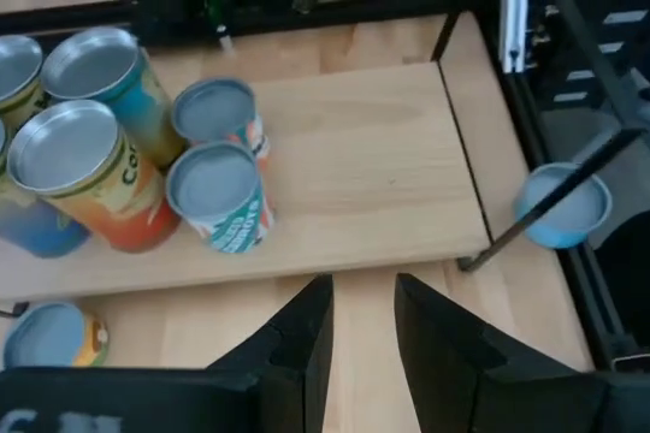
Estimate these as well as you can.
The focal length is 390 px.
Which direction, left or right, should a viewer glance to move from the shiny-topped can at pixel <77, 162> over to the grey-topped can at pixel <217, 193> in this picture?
Right
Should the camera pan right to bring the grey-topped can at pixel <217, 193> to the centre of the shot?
No
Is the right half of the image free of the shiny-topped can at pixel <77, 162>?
Yes
